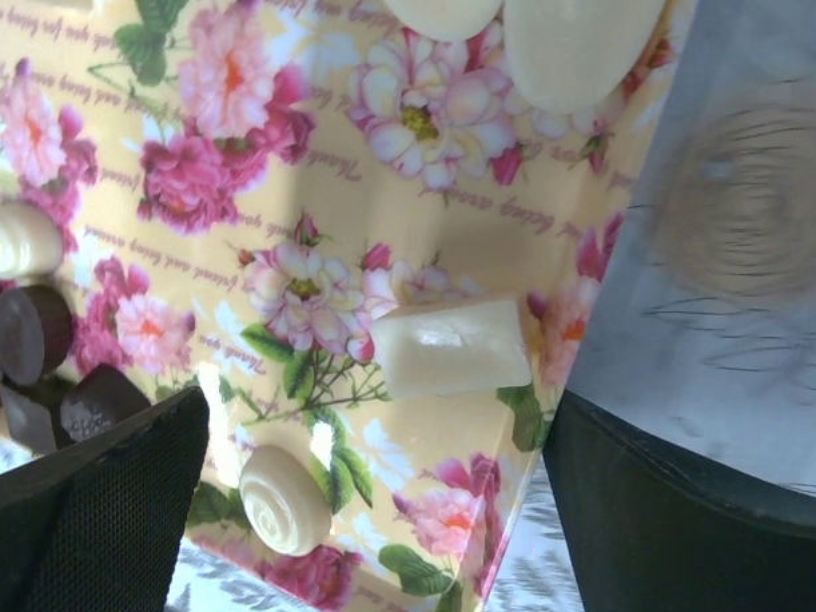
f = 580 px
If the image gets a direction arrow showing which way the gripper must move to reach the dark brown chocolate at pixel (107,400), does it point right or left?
left

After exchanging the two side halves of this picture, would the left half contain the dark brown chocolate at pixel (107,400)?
no

